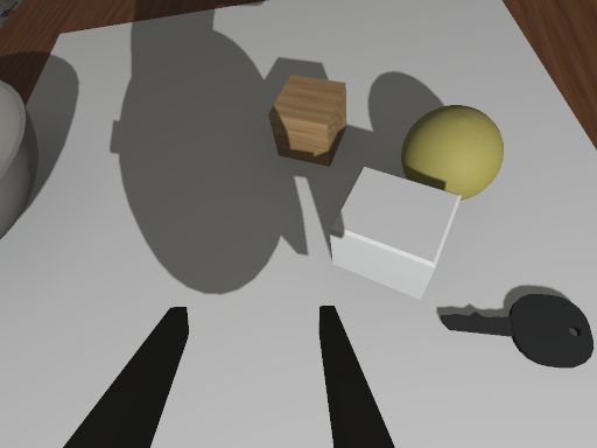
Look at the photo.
22 cm: is the block @ (392, 230) farther than that from the camera? Write 1 for yes and 0 for no. -> 0
Please report the distance between the lens and the ball @ (454, 151). Reply in plain English. -> The camera sees the ball @ (454, 151) at a depth of 14.8 cm.
What's the length of the vector from the key @ (536, 329) to the ball @ (454, 151)? Reply in plain English. -> Going straight from the key @ (536, 329) to the ball @ (454, 151) covers 7.6 cm.
Work out how much farther pixel (202, 15) lies from the camera than the key @ (536, 329) does. Reply in plain English. -> Pixel (202, 15) is more remote from the camera than the key @ (536, 329) by 15.2 cm.
Give the 3D distance separating the block @ (392, 230) and pixel (373, 211). Reply in plain English. -> The block @ (392, 230) and pixel (373, 211) sit about 1.0 cm from each other.
Can you tell how far pixel (146, 224) is from the camera? Reply in plain English. -> From the viewpoint of this photo, pixel (146, 224) is 19.6 cm away.
checking depth order, pixel (167, 54) or pixel (373, 211) nearer the camera? Reply in plain English. -> In the depth comparison of pixel (167, 54) and pixel (373, 211), the closer one is pixel (373, 211).
How far apart, point to point, are pixel (202, 15) and pixel (146, 224)? Reply in plain English. -> Measured in 3D, the distance from pixel (202, 15) to pixel (146, 224) is 19.3 cm.
